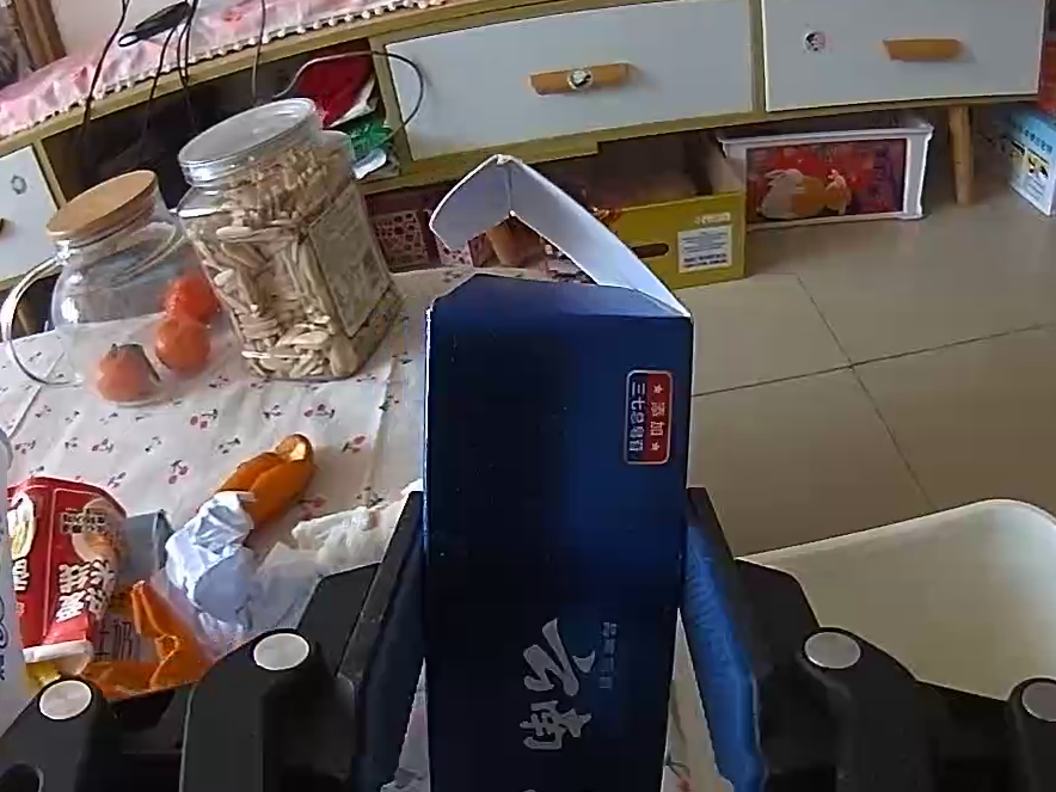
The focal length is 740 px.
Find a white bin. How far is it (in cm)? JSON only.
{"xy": [982, 595], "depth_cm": 35.8}
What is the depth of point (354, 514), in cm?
29.6
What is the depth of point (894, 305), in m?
0.911
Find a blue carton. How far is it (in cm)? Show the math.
Position in the image: (558, 385)
Edge pixels: (426, 523), (685, 529)
Apparent size = √((685 − 426)² + (529 − 523)²) = 259 px
Actual size ≈ 3.8 cm
Depth = focal length × actual size ÷ apparent size = 740 × 3.8 ÷ 259 = 10.9 cm
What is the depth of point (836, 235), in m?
1.059
